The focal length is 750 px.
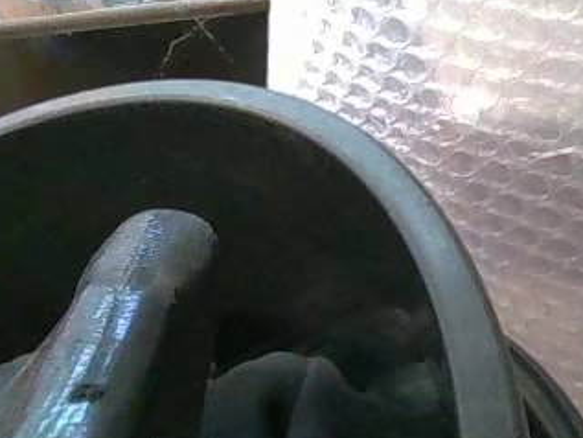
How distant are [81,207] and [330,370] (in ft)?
0.354

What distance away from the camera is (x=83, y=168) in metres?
0.269

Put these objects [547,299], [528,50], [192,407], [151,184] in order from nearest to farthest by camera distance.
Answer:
[192,407], [528,50], [547,299], [151,184]

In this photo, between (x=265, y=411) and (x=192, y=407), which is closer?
(x=192, y=407)

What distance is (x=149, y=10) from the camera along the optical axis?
45.0cm

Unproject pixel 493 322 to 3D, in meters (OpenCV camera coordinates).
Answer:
(0.035, 0.018, 0.129)

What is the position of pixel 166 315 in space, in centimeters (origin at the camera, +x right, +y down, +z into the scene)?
(-1.2, 0.9, 7.5)

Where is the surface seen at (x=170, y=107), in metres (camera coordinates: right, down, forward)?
(-0.038, -0.035, 0.238)

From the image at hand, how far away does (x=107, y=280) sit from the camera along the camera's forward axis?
0.260 ft

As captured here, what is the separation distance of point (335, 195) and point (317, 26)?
49 millimetres

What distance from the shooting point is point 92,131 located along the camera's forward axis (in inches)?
10.19

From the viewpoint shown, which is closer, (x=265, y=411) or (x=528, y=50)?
(x=528, y=50)

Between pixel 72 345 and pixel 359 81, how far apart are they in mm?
150

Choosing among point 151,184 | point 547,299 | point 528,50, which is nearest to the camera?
point 528,50

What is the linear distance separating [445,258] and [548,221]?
5.7 cm

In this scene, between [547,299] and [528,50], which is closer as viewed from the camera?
[528,50]

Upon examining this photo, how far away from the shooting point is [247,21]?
0.422 metres

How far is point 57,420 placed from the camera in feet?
0.207

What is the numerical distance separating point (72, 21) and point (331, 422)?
1.158 ft

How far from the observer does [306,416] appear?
22.0cm

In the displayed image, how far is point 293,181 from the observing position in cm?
21.4

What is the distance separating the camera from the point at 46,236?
11.29 inches

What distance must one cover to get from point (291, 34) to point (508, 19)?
79 mm
